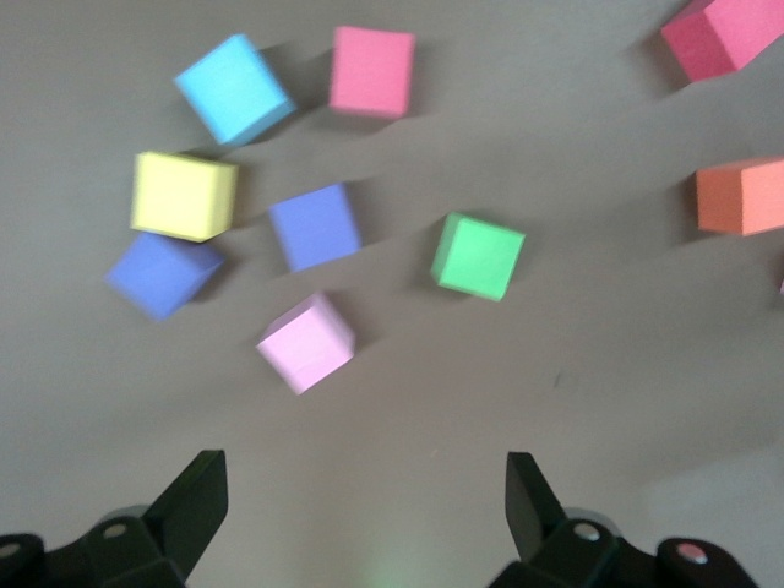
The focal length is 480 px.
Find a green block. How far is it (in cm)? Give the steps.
Location: (478, 254)
Edge pixels: (466, 292), (487, 223)
Size in the image = sqrt((487 - 466)^2 + (292 - 223)^2) = 72 px
True size ≈ 6.4 cm
Depth = focal length * true size / size in the image = 480 * 6.4 / 72 = 42.7 cm
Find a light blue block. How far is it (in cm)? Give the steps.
Location: (229, 86)
Edge pixels: (201, 117), (269, 69)
Size in the image = sqrt((269 - 201)^2 + (117 - 69)^2) = 83 px
True size ≈ 6.7 cm
Depth = focal length * true size / size in the image = 480 * 6.7 / 83 = 38.7 cm
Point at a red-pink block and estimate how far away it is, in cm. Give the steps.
Location: (371, 60)
Edge pixels: (367, 114), (375, 30)
Size in the image = sqrt((375 - 367)^2 + (114 - 30)^2) = 84 px
True size ≈ 6.3 cm
Depth = focal length * true size / size in the image = 480 * 6.3 / 84 = 36.0 cm
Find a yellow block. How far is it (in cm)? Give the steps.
Location: (184, 199)
Edge pixels: (134, 191), (233, 203)
Size in the image = sqrt((233 - 134)^2 + (203 - 191)^2) = 100 px
True size ≈ 8.7 cm
Depth = focal length * true size / size in the image = 480 * 8.7 / 100 = 41.8 cm
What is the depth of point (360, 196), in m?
0.462
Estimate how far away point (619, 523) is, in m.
0.585
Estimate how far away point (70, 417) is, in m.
0.505
